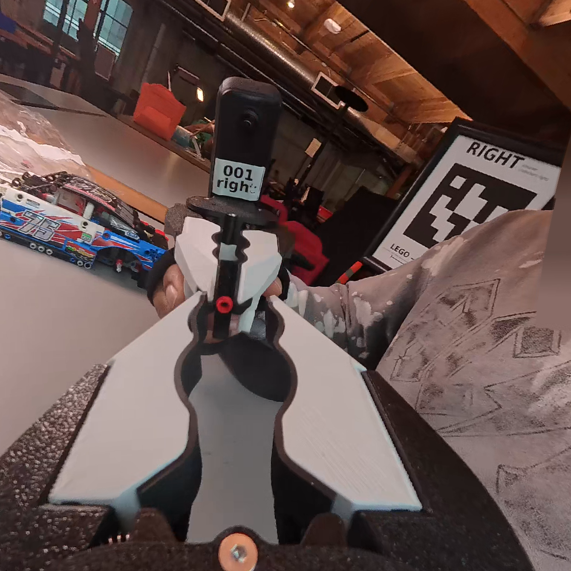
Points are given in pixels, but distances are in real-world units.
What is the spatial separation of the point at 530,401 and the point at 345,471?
0.225m

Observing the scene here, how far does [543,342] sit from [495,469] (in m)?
0.094

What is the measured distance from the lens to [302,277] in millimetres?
1159

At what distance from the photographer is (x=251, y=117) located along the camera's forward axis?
257 mm

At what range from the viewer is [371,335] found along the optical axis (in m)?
0.451

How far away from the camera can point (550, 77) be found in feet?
13.564

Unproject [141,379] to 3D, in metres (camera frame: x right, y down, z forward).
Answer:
(-0.039, 0.025, 0.084)

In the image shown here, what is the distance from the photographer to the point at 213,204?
0.882 ft

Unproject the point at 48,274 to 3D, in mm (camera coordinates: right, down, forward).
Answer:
(-242, -11, 322)

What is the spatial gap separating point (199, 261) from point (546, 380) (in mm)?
230

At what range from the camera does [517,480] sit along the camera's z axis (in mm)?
209

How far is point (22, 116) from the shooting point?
0.576m

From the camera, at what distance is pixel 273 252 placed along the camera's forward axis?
21.7 centimetres

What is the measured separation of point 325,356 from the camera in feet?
0.328

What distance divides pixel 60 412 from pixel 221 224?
19.9 centimetres

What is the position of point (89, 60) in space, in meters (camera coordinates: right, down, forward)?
(-1.569, -1.735, 2.778)
